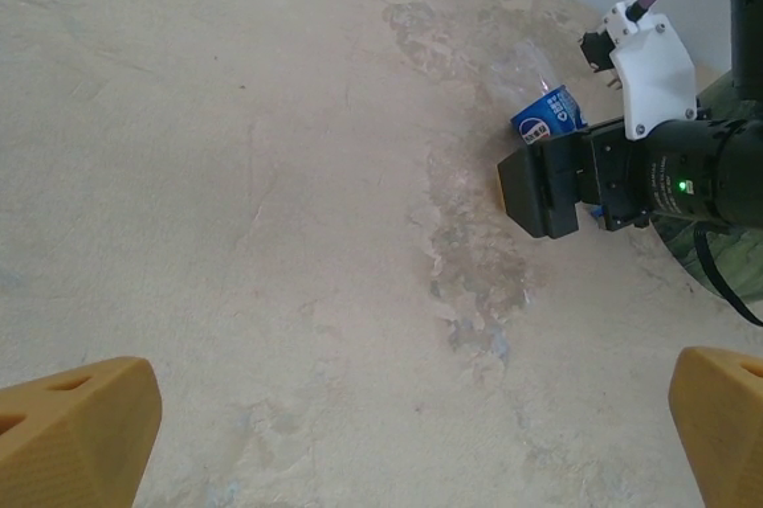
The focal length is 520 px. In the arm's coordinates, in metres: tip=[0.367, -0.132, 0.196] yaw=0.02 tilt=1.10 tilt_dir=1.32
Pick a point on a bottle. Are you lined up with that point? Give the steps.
Bottle: at (521, 81)
Spot straight below the gripper: (217, 457)
Offset right in the picture ≈ 0.193 m
Offset up in the picture ≈ 0.300 m
Picture right, in the arm's axes = (cos(yaw), sin(yaw)) = (cos(0.02), sin(0.02)) = (1.000, 0.020)
Picture up, in the arm's axes = (-sin(yaw), cos(yaw)) = (-0.020, 1.000)
Move = offset right * picture right + offset up * picture up = 0.193 * (1.000, 0.020) + 0.300 * (-0.020, 1.000) = (0.187, 0.304) m
Goal = tip + move = (0.367, -0.132) + (0.187, 0.304) = (0.554, 0.172) m
Distance to move = sqrt(0.187^2 + 0.304^2) = 0.357 m
Lined up (within 0.02 m)? 0.357 >= 0.02, so no
